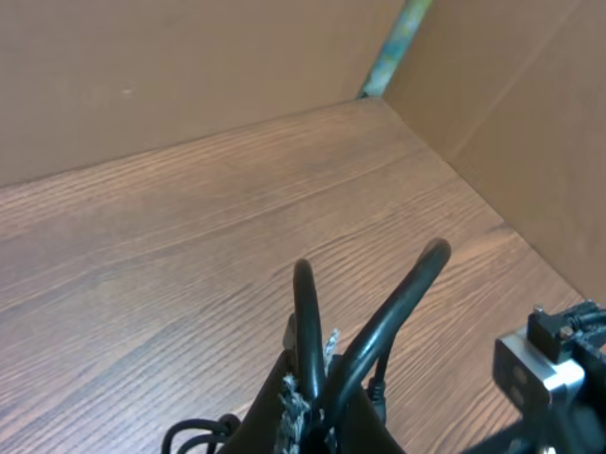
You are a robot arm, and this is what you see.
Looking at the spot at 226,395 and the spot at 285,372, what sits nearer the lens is the spot at 285,372.
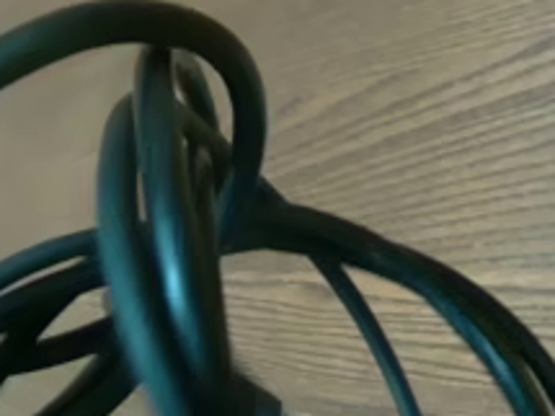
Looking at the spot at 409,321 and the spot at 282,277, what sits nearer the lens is the spot at 409,321.
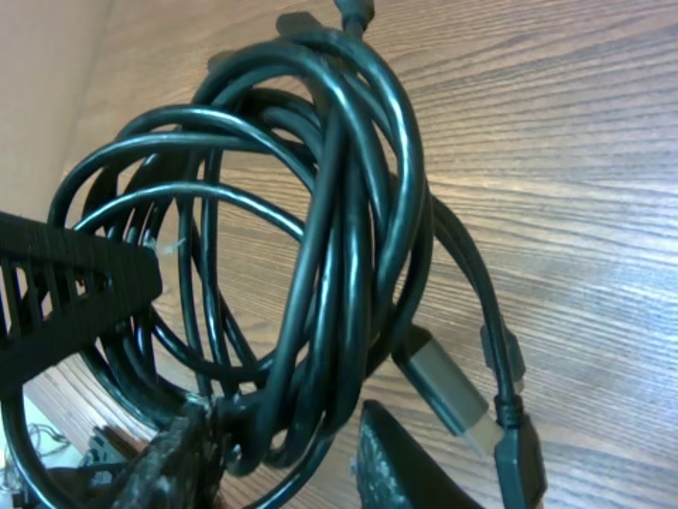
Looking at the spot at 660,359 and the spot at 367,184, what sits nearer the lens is the spot at 367,184.
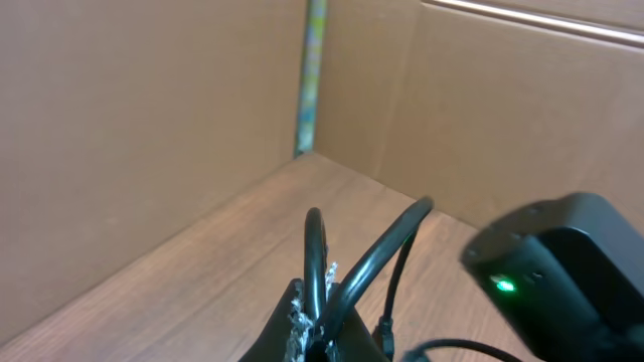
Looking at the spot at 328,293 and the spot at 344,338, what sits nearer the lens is the spot at 344,338.
